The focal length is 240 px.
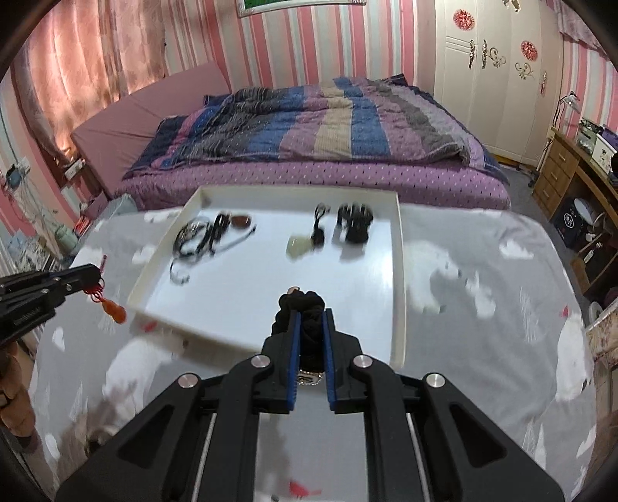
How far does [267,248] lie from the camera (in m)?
0.318

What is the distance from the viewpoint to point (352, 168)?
2.968ft

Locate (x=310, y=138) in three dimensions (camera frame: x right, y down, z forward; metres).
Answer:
(0.003, -0.530, 1.002)

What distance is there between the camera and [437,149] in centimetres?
82.4

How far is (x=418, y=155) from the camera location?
85.7 cm

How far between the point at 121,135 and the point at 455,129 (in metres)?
2.093

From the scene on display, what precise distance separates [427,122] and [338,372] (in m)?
1.432

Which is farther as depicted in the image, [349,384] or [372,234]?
[372,234]

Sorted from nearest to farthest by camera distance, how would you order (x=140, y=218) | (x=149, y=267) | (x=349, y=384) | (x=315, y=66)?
1. (x=349, y=384)
2. (x=149, y=267)
3. (x=140, y=218)
4. (x=315, y=66)

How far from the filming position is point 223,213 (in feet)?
1.124

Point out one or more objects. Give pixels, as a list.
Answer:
- black beaded bracelet [304,305]

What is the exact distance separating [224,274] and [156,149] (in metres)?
1.474

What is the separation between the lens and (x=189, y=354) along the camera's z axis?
0.230m

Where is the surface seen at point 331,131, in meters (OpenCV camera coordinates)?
(0.103, -0.585, 1.032)

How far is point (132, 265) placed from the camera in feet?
1.055

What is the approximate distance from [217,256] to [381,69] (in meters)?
2.699

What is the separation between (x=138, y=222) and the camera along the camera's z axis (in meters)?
0.394

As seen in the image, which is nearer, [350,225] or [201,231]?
[350,225]
